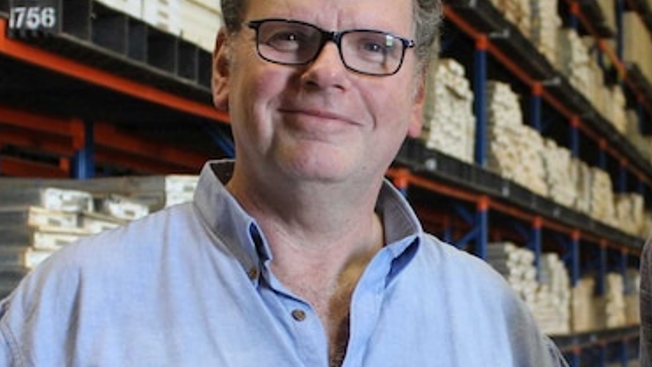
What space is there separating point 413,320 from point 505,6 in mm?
7013

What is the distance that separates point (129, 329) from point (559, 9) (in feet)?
35.1

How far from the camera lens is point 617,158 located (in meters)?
15.9

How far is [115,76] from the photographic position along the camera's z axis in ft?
13.7

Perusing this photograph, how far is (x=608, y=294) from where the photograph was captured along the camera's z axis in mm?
13164

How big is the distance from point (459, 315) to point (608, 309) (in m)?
11.6

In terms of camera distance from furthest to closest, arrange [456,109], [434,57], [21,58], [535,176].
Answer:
[535,176] > [456,109] > [21,58] > [434,57]

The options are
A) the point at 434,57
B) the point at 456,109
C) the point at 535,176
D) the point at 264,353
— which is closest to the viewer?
the point at 264,353

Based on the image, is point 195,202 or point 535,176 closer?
point 195,202

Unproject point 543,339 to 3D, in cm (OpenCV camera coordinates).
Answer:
(37, 27, 215)

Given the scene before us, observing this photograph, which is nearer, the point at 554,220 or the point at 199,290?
the point at 199,290

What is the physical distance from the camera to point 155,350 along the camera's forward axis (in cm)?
180

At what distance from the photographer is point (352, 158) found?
1871mm

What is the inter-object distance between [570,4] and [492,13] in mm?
3717

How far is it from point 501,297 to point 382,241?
233mm

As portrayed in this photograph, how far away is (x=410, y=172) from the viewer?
6774 millimetres

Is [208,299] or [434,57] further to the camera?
[434,57]

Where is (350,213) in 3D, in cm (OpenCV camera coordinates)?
(4, 5, 195)

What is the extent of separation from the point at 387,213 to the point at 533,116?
8.44 meters

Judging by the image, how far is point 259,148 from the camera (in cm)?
188

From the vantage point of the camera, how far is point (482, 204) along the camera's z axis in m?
8.57

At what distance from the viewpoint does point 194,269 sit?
74.2 inches

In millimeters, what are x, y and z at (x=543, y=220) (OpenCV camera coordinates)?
(1864, 317, 10765)
